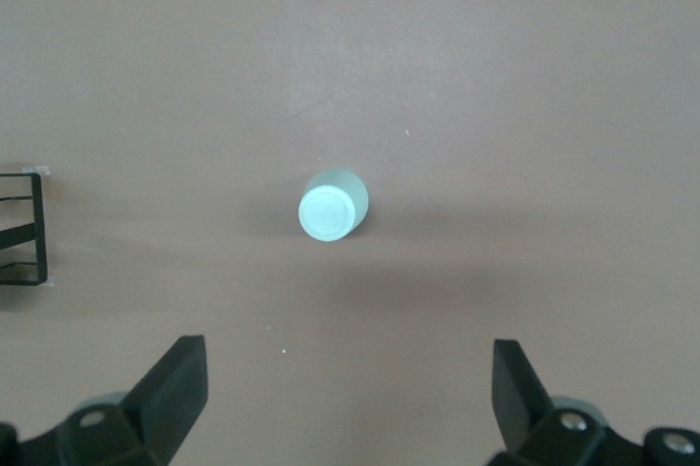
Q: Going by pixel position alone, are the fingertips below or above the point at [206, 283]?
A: Below.
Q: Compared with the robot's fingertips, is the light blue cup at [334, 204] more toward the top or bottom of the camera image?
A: Top.
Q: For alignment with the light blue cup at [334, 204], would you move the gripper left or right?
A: Left.
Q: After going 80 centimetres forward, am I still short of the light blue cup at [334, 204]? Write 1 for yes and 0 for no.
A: 0
